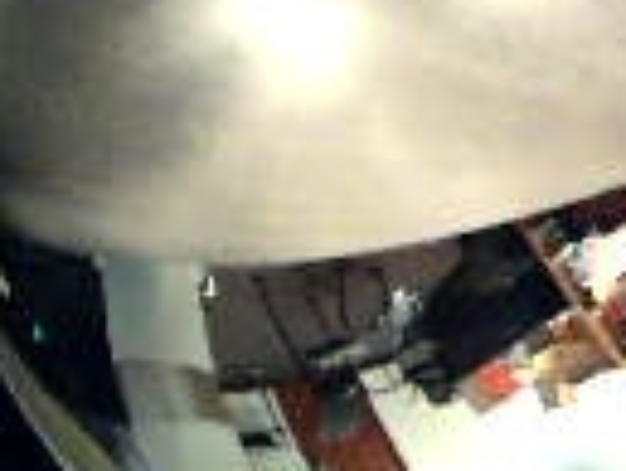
The camera sees the point at (245, 46) at a depth of 0.13 m.
The point at (526, 123) lies at a distance from the point at (541, 162) of about 0.06 m.
The distance between the lens and the point at (584, 84) is 0.17 m.
From the camera's viewpoint, the farther of the point at (541, 162) and the point at (473, 7) is the point at (541, 162).
The point at (526, 123) has a depth from the camera of 0.19 m.
